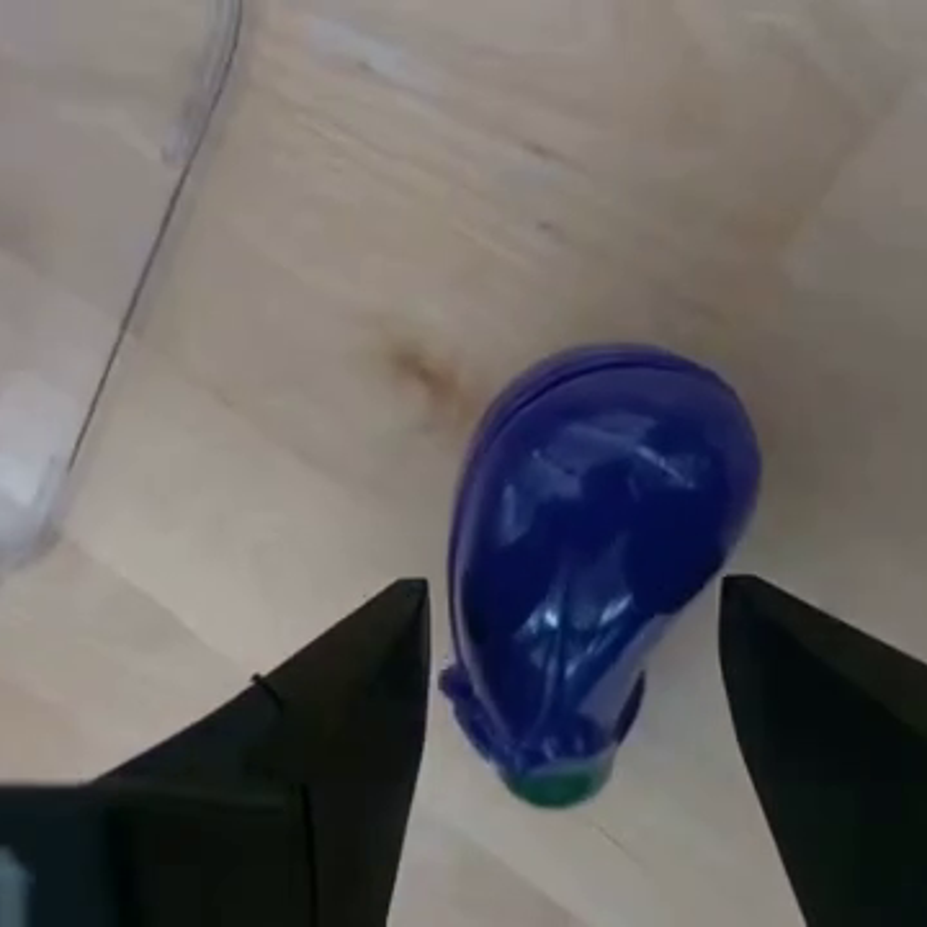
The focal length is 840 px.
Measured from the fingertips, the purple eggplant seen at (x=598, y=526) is 0.7 inches away.
